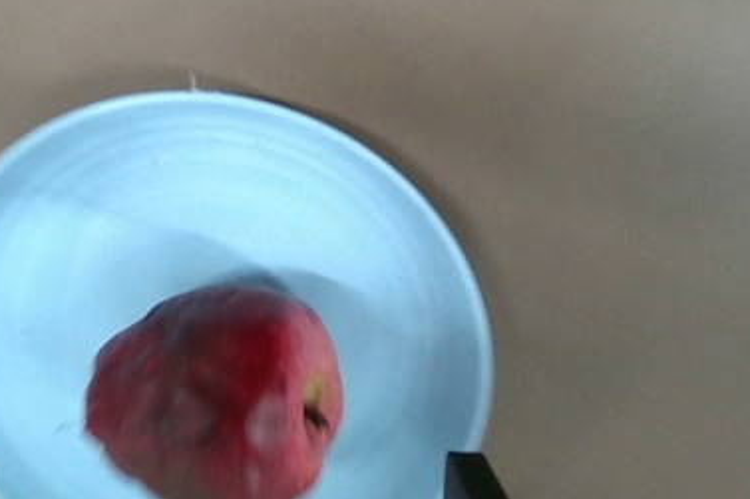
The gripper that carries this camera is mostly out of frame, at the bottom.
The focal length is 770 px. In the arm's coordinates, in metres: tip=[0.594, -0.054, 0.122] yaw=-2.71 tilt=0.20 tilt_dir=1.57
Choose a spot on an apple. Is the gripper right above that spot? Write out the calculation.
Apple: at (213, 398)
Where the gripper would land: (245, 372)
Gap right in the picture ≈ -0.008 m
Gap up in the picture ≈ -0.006 m
Picture right, in the arm's axes = (cos(yaw), sin(yaw)) = (cos(-2.71), sin(-2.71)) = (-0.908, -0.418)
Picture up, in the arm's axes = (-sin(yaw), cos(yaw)) = (0.418, -0.908)
Move = gap right · picture right + gap up · picture up = -0.008 · (-0.908, -0.418) + (-0.006) · (0.418, -0.908) = (0.005, 0.009) m
New position = tip + move = (0.594, -0.054) + (0.005, 0.009) = (0.599, -0.045) m
Length of the move = √(0.005² + 0.009²) = 0.010 m
Lined up (within 0.02 m)? 0.010 < 0.02, so yes
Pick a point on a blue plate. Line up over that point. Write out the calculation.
Blue plate: at (197, 217)
Where the gripper would land: (245, 372)
Gap right in the picture ≈ -0.023 m
Gap up in the picture ≈ 0.027 m
Picture right, in the arm's axes = (cos(yaw), sin(yaw)) = (cos(-2.71), sin(-2.71)) = (-0.908, -0.418)
Picture up, in the arm's axes = (-sin(yaw), cos(yaw)) = (0.418, -0.908)
Move = gap right · picture right + gap up · picture up = -0.023 · (-0.908, -0.418) + 0.027 · (0.418, -0.908) = (0.032, -0.015) m
New position = tip + move = (0.594, -0.054) + (0.032, -0.015) = (0.626, -0.069) m
Length of the move = √(0.032² + (-0.015)²) = 0.035 m
Lined up before moving (within 0.02 m)? 0.035 ≥ 0.02, so no
